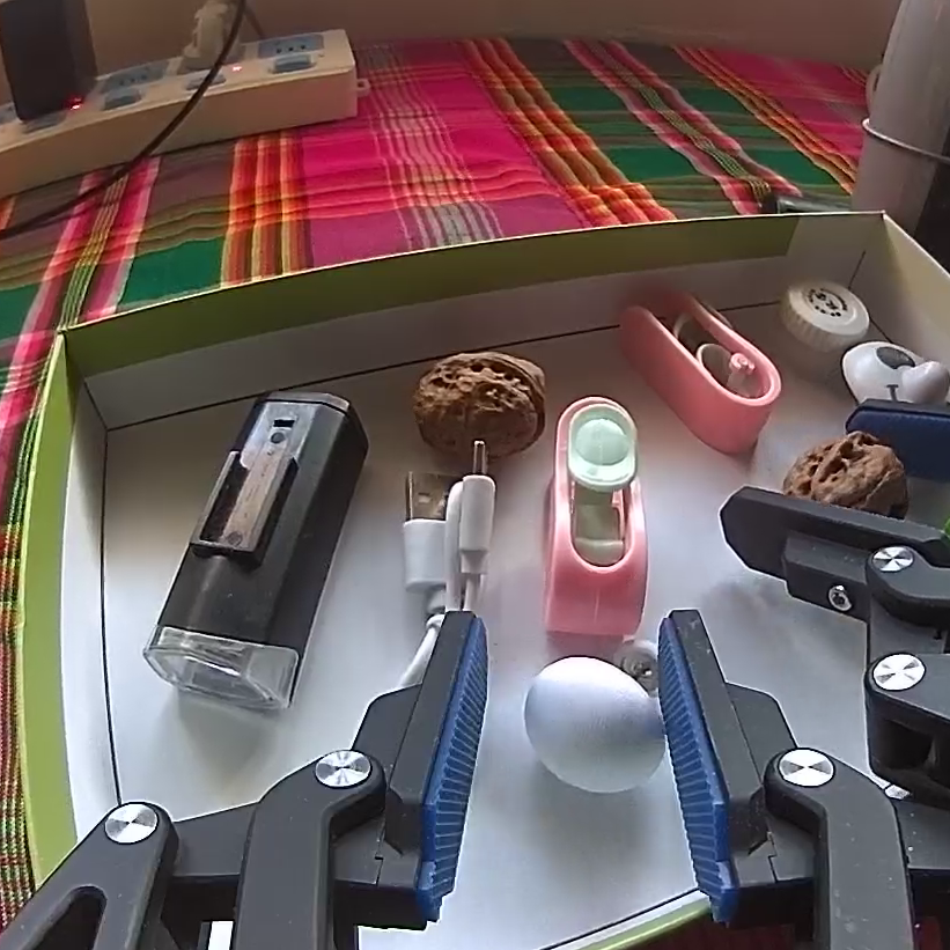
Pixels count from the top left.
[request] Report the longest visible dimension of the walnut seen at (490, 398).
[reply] Roughly 0.028 metres.
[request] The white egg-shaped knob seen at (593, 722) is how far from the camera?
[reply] Roughly 0.104 metres.
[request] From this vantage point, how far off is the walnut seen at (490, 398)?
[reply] Roughly 0.150 metres.
